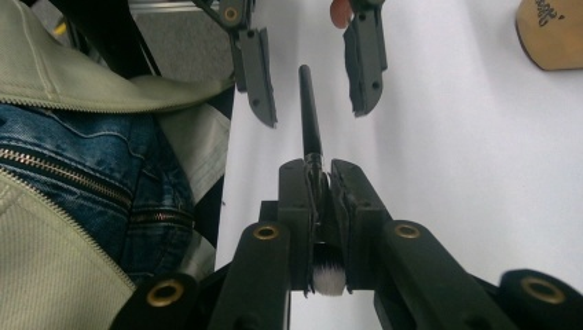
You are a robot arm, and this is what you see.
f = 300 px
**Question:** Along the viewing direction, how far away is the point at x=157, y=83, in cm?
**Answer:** Depth: 37.6cm.

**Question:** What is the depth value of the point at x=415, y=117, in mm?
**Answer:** I'd say 232mm.

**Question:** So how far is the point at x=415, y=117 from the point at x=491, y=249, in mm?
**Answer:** Around 105mm, point to point.

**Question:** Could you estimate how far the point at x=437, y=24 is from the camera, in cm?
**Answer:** That's 26.3cm.

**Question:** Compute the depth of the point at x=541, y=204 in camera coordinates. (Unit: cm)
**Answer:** It's 20.1cm away.

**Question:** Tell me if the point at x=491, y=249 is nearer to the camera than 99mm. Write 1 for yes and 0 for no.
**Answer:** 0

